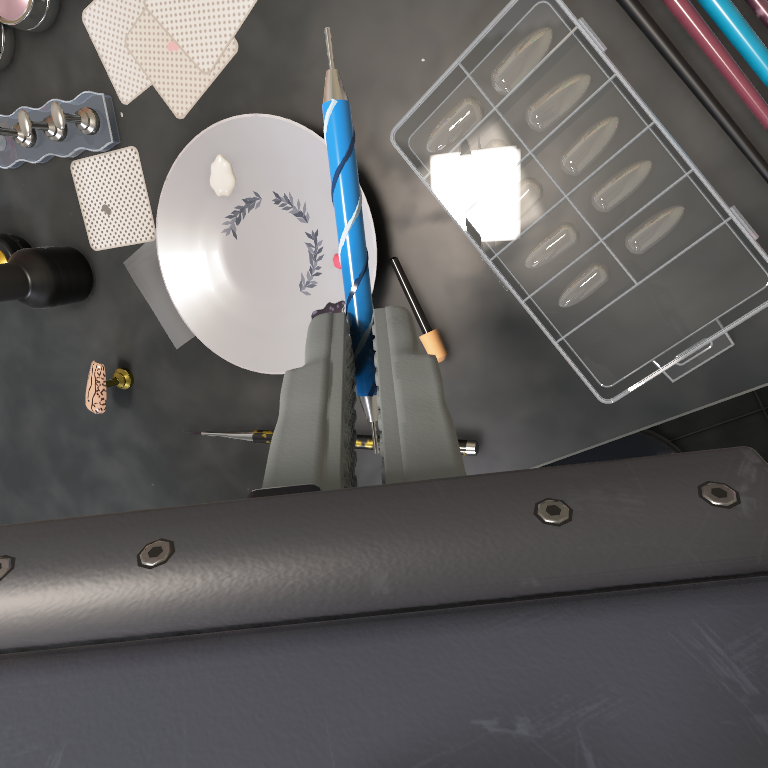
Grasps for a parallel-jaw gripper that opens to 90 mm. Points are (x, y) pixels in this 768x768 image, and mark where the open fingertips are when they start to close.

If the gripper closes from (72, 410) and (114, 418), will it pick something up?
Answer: No

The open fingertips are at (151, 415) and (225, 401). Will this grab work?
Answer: No

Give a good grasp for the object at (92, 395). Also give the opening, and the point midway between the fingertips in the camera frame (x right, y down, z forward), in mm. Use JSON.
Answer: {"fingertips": [[117, 436], [120, 320]], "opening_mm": 75, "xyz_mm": [-158, -2, 338]}

